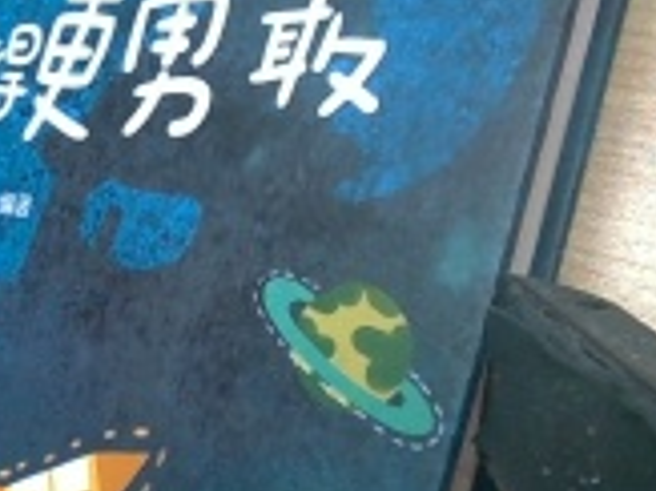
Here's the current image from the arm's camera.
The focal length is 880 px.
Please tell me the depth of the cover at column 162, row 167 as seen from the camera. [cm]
Roughly 14.0 cm
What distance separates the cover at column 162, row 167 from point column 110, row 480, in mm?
Roughly 51 mm
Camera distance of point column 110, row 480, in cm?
Roughly 11.6 cm
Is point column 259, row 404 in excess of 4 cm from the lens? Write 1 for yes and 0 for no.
1
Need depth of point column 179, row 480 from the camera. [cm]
Roughly 10.8 cm
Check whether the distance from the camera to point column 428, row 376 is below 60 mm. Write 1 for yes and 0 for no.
0
